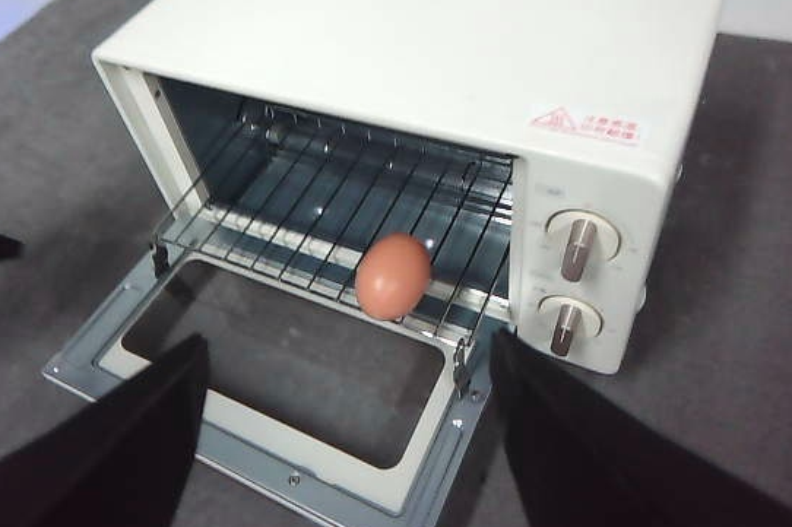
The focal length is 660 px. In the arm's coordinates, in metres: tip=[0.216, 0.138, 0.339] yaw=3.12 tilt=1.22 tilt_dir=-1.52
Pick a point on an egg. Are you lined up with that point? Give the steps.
Egg: pixel (392, 276)
Spot straight below the gripper: below the image
Offset right in the image ≈ -0.012 m
Offset up in the image ≈ 0.200 m
Image right, in the arm's axes = (cos(yaw), sin(yaw)) = (cos(3.12), sin(3.12)) = (-1.000, 0.022)
Image up, in the arm's axes = (-sin(yaw), cos(yaw)) = (-0.022, -1.000)
Move = offset right × image right + offset up × image up = -0.012 × (-1.000, 0.022) + 0.200 × (-0.022, -1.000) = (0.008, -0.200) m
Target = tip + move = (0.216, 0.138) + (0.008, -0.200) = (0.224, -0.062) m
Distance to move = √(0.008² + (-0.200)²) = 0.200 m
Lined up (within 0.02 m)? 0.200 ≥ 0.02, so no
